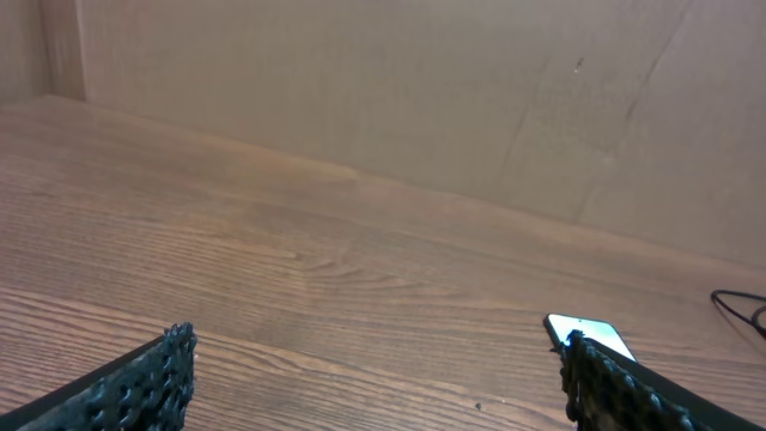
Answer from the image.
Q1. Is 0.7 m more than the distance from the fingertips to the phone at (x=559, y=323)?
A1. yes

